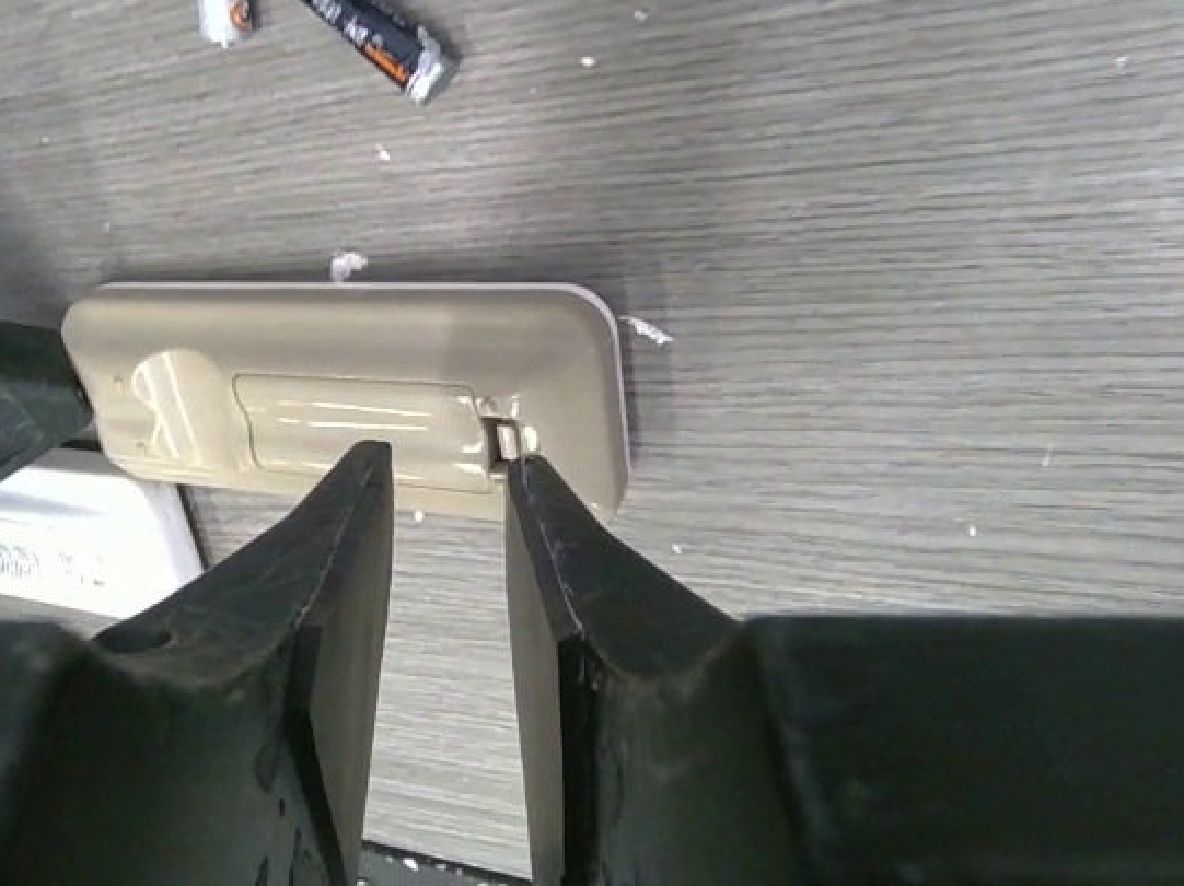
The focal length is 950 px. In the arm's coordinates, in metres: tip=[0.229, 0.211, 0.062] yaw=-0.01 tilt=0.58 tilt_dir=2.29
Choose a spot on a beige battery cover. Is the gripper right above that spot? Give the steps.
Beige battery cover: at (244, 377)
Spot straight below the gripper: (514, 390)
Gap right in the picture ≈ -0.061 m
Gap up in the picture ≈ -0.011 m
Picture right, in the arm's axes = (cos(yaw), sin(yaw)) = (cos(-0.01), sin(-0.01)) = (1.000, -0.010)
Picture up, in the arm's axes = (-sin(yaw), cos(yaw)) = (0.010, 1.000)
Move = gap right × picture right + gap up × picture up = -0.061 × (1.000, -0.010) + (-0.011) × (0.010, 1.000) = (-0.061, -0.010) m
New position = tip + move = (0.229, 0.211) + (-0.061, -0.010) = (0.168, 0.201) m
Length of the move = √((-0.061)² + (-0.010)²) = 0.062 m
Lined up (within 0.02 m)? 0.062 ≥ 0.02, so no
